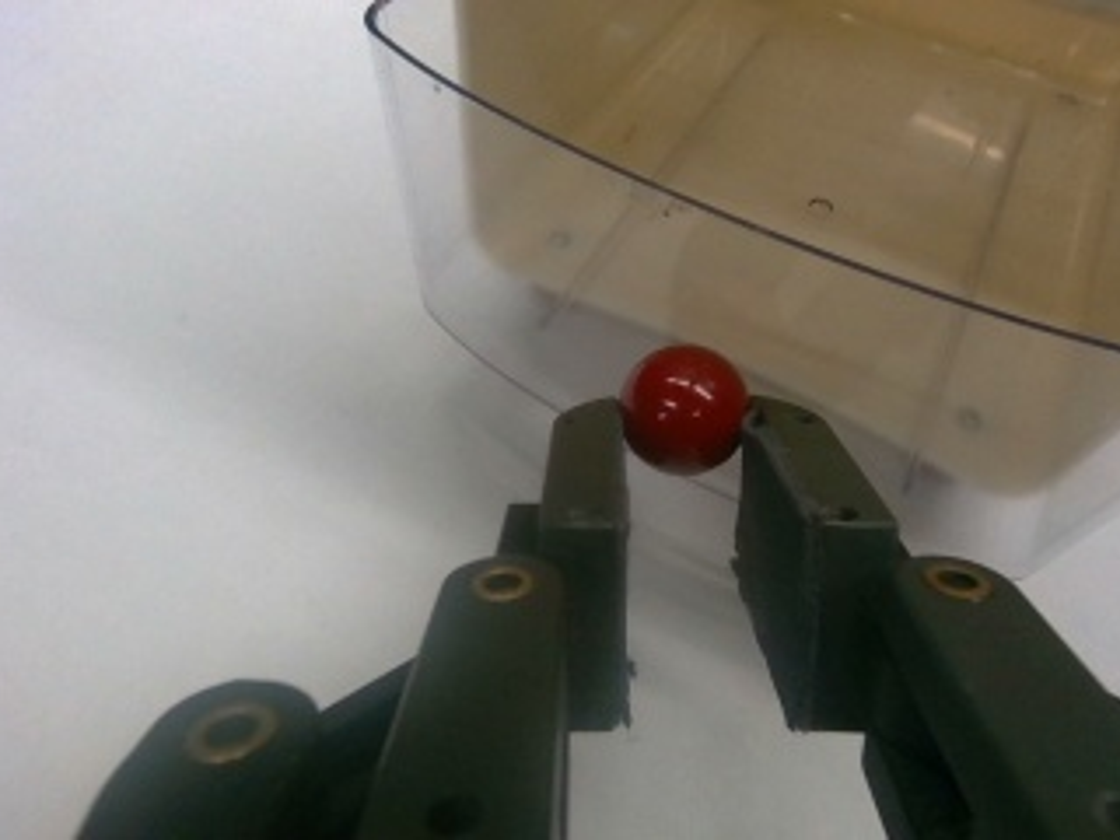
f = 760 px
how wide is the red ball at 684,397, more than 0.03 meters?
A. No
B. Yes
A
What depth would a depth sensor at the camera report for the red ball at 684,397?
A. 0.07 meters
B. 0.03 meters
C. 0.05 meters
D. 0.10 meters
D
